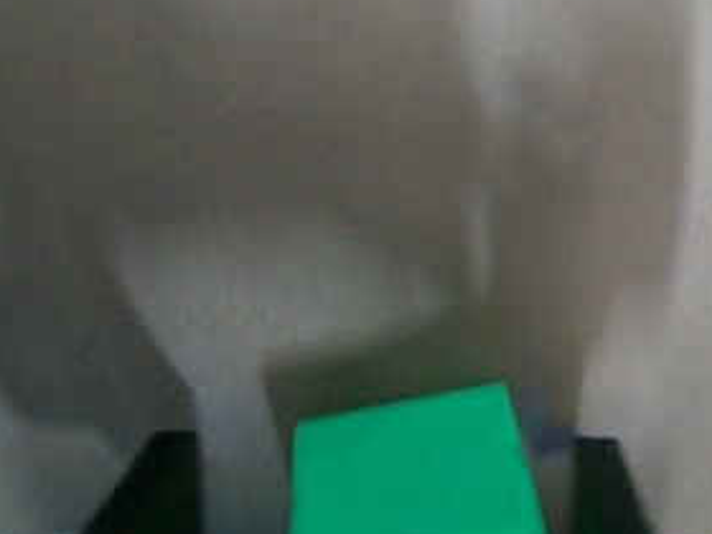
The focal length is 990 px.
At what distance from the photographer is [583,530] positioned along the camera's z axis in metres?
0.143

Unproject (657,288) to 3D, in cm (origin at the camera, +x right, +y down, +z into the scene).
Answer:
(4.9, 0.3, 15.7)

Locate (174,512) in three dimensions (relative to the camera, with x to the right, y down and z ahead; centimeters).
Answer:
(-2.6, 3.5, 15.1)

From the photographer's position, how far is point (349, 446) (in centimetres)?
15.0

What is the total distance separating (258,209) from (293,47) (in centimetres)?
2.6

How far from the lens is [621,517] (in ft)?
0.434

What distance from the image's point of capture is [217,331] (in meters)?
0.160

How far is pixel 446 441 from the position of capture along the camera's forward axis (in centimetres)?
14.8

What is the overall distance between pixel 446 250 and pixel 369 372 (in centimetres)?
2.5

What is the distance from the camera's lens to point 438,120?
144mm

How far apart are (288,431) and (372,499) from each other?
33 millimetres

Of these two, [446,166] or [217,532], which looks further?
[217,532]

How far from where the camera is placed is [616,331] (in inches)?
6.30

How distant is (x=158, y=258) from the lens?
154mm

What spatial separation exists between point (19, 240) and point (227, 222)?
31mm

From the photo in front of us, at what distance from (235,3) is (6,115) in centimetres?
3.7

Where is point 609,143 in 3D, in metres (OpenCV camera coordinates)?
(0.038, -0.019, 0.146)

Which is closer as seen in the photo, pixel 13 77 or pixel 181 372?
pixel 13 77

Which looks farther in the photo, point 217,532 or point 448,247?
point 217,532

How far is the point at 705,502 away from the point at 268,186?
0.096 metres

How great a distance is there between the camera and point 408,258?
0.154 metres
